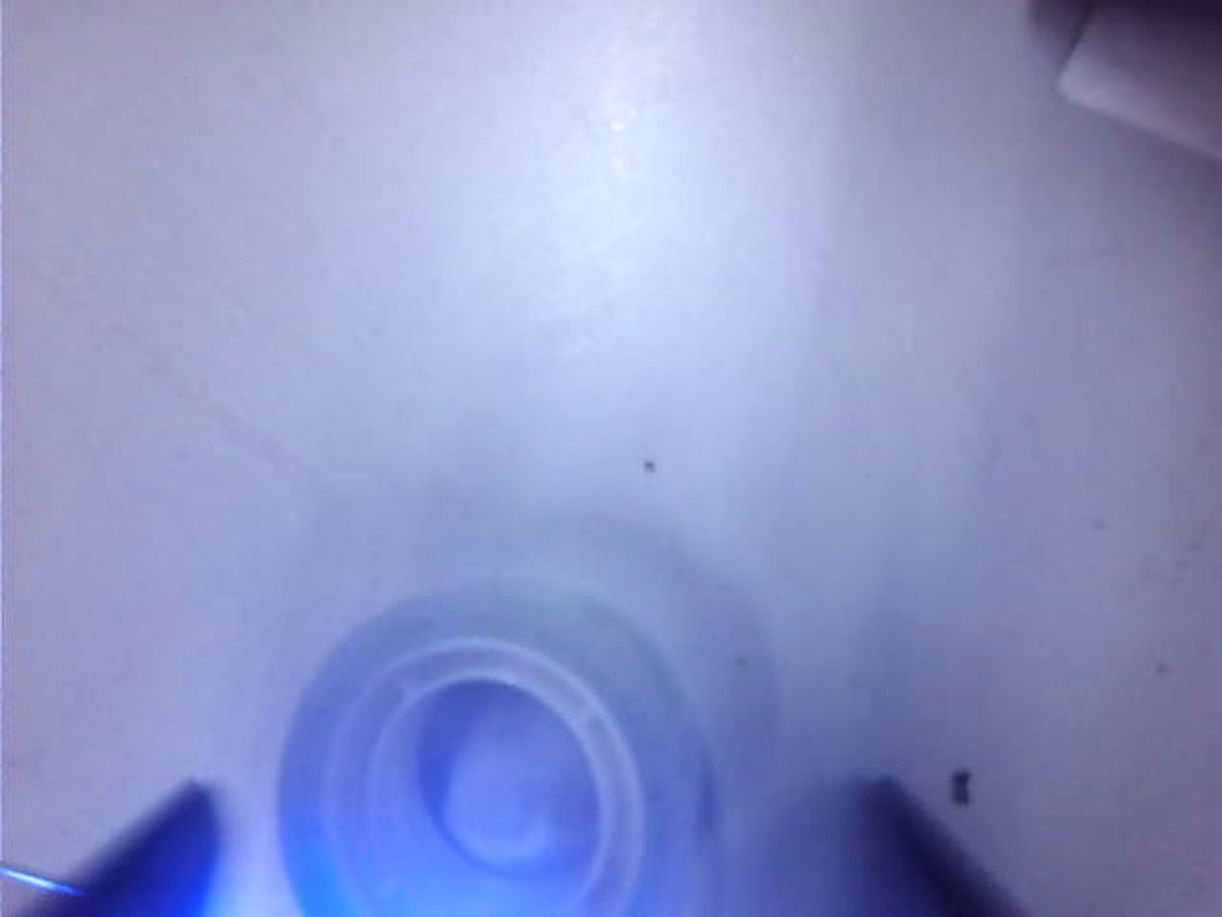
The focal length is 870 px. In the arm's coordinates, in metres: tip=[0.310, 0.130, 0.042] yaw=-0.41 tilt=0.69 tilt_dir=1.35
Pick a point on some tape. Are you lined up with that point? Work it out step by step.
Tape: pixel (499, 757)
Going straight down, the gripper lands at: (572, 762)
Offset right in the picture ~ -0.010 m
Offset up in the picture ~ 0.000 m
Picture right, in the arm's axes = (cos(yaw), sin(yaw)) = (cos(-0.41), sin(-0.41)) = (0.917, -0.399)
Picture up, in the arm's axes = (-sin(yaw), cos(yaw)) = (0.399, 0.917)
Move = offset right * picture right + offset up * picture up = -0.010 * (0.917, -0.399) + 0.000 * (0.399, 0.917) = (-0.009, 0.004) m
New position = tip + move = (0.310, 0.130) + (-0.009, 0.004) = (0.301, 0.134) m
Length of the move = sqrt((-0.009)**2 + 0.004**2) = 0.010 m
Lined up (within 0.02 m)? 0.010 < 0.02, so yes
